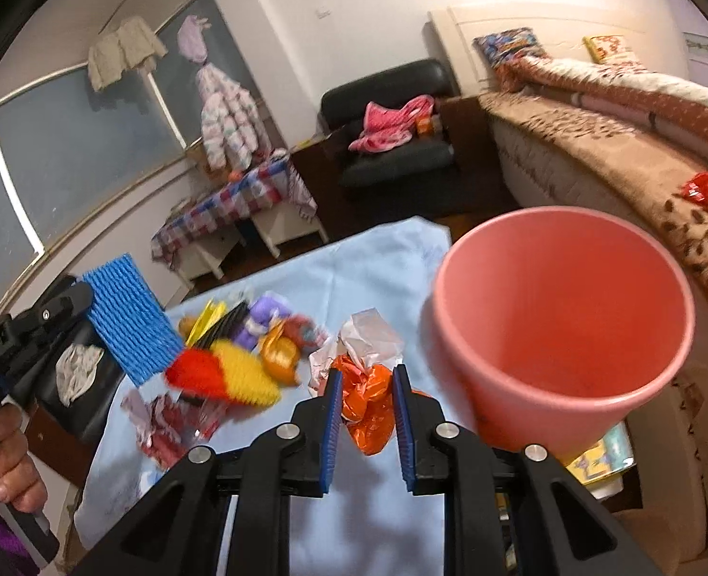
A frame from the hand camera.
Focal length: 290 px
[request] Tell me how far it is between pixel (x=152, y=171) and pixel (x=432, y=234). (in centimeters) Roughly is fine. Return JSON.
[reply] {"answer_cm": 237}
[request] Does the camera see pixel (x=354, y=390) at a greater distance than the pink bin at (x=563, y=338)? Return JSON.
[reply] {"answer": false}
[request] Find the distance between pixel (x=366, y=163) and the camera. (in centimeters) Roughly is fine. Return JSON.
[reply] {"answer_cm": 132}
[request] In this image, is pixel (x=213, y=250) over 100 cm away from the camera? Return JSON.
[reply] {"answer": true}
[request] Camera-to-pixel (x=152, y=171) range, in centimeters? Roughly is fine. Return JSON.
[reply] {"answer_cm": 179}
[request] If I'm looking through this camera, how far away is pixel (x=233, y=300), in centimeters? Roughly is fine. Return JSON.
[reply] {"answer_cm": 42}
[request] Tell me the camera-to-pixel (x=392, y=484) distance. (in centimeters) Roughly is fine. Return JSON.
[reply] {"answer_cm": 16}
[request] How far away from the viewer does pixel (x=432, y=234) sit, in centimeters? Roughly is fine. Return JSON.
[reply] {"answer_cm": 37}
